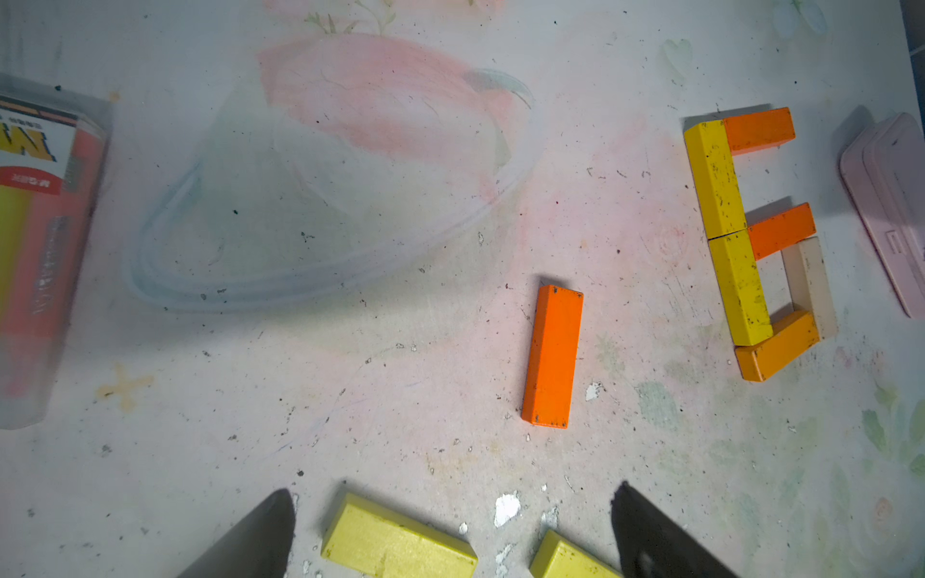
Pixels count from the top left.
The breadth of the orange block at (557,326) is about 0.032 m.
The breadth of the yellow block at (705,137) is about 0.034 m.
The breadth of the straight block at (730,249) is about 0.035 m.
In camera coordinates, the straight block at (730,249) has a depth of 0.270 m.
